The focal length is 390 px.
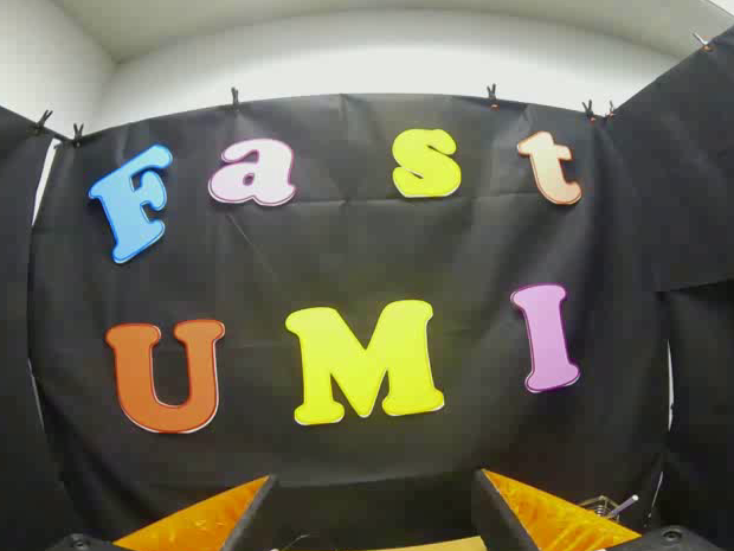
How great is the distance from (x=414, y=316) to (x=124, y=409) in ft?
2.49

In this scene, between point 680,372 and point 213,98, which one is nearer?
point 680,372

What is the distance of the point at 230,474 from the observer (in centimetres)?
72.0

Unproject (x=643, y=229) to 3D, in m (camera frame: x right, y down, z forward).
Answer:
(0.827, -0.186, 0.919)

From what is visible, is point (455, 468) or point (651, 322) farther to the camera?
point (651, 322)

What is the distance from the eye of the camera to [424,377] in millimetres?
825

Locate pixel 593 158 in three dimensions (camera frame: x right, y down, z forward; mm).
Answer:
(679, -429, 961)

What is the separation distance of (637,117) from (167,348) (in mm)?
1556

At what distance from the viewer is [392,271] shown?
87.9cm

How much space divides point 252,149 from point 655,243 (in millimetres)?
1180

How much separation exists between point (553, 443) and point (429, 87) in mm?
1223

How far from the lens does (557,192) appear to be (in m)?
0.93

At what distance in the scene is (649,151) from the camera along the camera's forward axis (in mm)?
874

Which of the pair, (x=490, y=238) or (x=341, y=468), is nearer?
(x=341, y=468)

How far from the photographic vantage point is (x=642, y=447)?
2.565 feet

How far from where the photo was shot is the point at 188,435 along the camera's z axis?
74.0cm

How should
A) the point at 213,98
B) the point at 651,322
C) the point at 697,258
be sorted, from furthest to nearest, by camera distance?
the point at 213,98
the point at 651,322
the point at 697,258

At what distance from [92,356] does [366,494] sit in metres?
0.78

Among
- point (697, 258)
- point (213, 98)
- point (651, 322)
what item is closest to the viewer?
point (697, 258)

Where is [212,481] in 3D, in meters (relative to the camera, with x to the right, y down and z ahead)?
(-0.371, 0.531, 0.708)

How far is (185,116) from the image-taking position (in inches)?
37.26

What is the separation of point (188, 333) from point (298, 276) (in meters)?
0.30

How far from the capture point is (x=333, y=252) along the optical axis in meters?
0.88
